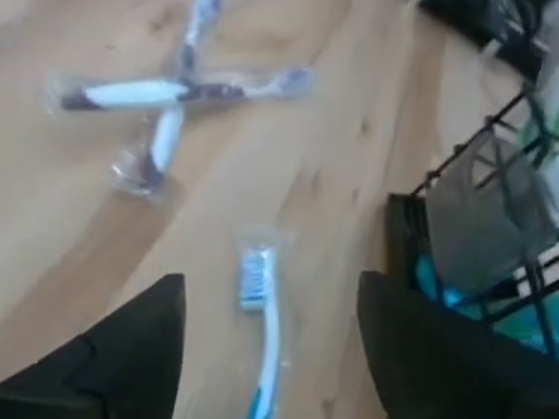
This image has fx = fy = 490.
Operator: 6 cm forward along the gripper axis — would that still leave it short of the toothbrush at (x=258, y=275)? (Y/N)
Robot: Y
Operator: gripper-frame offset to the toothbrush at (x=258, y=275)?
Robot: 0.1 cm right, then 5.1 cm down, then 10.3 cm forward
